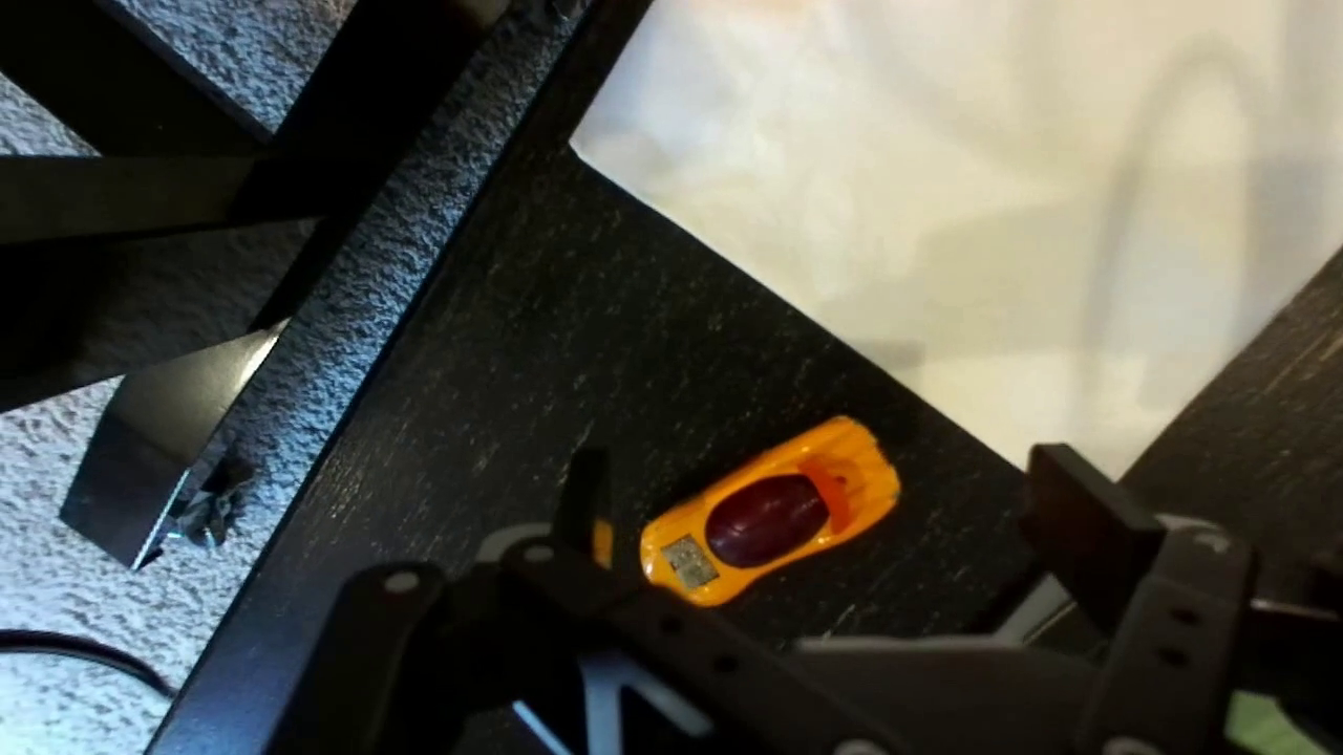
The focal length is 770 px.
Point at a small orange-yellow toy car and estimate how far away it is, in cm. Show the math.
Pixel: (771, 515)
Edge pixels: (742, 469), (789, 561)
Size in pixels = sqrt((789 - 742)^2 + (561 - 469)^2) = 103 px
True size ≈ 2.7 cm
Distance from the camera = focal length * true size / size in pixels = 770 * 2.7 / 103 = 20.2 cm
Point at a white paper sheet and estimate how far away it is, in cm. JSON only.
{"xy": [943, 209], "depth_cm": 18.8}
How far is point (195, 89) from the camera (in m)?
0.443
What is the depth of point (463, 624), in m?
0.109
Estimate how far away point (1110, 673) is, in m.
0.081
